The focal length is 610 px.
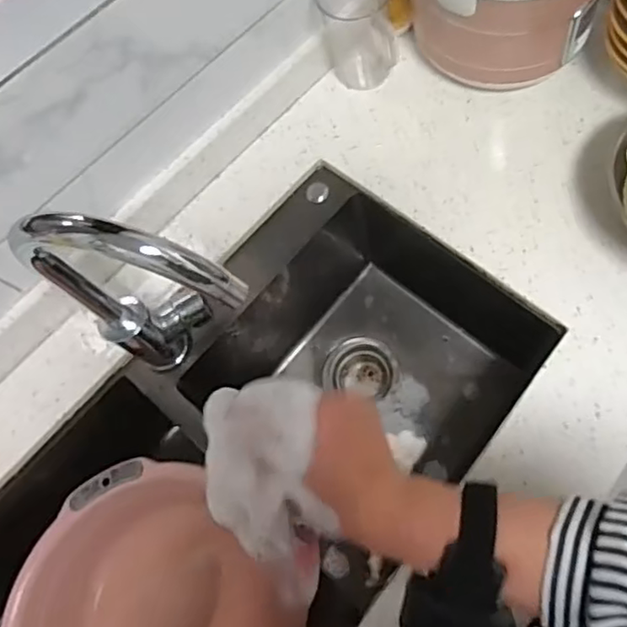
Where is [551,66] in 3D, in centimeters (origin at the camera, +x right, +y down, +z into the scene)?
(30.3, -31.4, 71.3)

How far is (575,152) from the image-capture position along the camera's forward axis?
71.0cm

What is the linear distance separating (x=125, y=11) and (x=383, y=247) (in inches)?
18.52

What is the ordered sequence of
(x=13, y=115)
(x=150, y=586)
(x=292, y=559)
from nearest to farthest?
(x=292, y=559), (x=13, y=115), (x=150, y=586)

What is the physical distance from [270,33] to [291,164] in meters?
0.162

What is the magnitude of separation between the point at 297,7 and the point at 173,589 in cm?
74.6

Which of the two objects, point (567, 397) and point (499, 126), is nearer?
point (567, 397)

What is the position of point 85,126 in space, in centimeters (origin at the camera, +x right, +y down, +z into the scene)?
(-22.0, -18.4, 60.8)

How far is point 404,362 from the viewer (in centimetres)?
91.1

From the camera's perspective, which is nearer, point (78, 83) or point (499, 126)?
point (78, 83)

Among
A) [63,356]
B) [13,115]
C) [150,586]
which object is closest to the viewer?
[13,115]

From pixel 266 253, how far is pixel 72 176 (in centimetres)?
23.6

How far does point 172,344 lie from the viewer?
70.5cm

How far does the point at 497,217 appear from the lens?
702 mm

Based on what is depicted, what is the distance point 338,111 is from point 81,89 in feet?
1.096

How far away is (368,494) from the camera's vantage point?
0.390m

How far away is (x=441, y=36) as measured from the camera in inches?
27.01

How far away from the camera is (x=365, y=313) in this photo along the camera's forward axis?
36.26 inches

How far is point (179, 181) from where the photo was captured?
29.22 inches

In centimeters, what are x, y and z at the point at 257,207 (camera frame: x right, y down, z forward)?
(-6.8, -13.3, 76.2)

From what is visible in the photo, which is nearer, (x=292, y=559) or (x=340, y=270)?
(x=292, y=559)

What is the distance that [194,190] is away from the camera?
77.0 cm

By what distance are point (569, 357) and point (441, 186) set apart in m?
0.253
